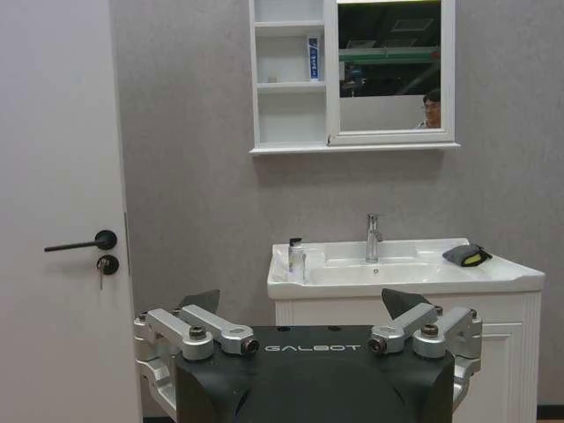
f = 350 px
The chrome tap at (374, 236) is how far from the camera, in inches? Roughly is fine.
53 in
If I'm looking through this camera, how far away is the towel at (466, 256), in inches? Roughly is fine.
48 in
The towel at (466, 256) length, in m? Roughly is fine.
0.15 m
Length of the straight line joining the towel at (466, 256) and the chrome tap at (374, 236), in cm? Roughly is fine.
33 cm
